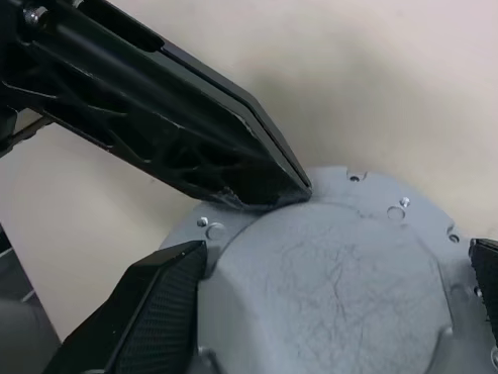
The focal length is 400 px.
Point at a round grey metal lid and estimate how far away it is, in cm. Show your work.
Location: (345, 339)
Endpoints: (198, 310), (484, 310)
Size in the image = 484 - 198 = 286 px
True size: about 6.6 cm
Distance = focal length * true size / size in the image = 400 * 6.6 / 286 = 9.2 cm
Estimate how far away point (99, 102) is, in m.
0.09
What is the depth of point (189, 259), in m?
0.09
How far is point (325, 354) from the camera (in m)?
0.08
